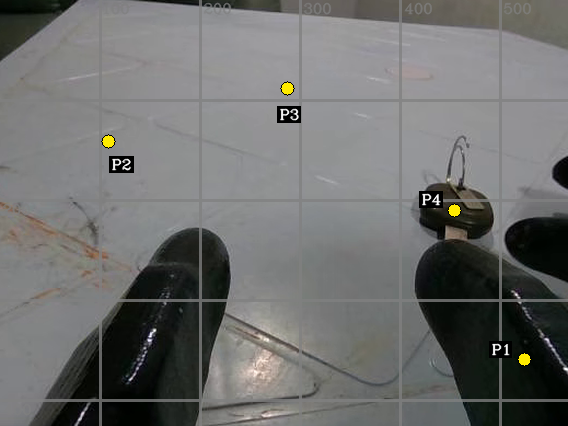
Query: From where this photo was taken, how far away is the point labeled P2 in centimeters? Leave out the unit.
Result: 26.6
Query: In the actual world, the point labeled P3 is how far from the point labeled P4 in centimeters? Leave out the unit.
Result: 22.4
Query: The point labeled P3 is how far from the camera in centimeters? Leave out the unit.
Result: 39.0
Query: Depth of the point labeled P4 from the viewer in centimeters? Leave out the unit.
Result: 20.9
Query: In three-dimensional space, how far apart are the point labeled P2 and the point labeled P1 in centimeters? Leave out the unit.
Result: 25.3
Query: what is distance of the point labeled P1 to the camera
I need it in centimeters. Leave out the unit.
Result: 6.3
